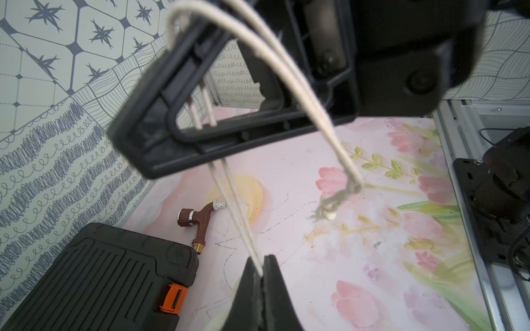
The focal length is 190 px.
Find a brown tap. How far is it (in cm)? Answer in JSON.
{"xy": [190, 217], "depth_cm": 41.8}
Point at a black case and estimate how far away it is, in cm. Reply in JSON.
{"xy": [102, 287], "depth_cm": 31.0}
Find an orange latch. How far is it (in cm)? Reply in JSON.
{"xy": [177, 292], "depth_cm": 30.9}
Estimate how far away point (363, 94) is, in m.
0.07
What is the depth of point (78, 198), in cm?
41.3
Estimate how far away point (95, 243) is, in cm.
36.8
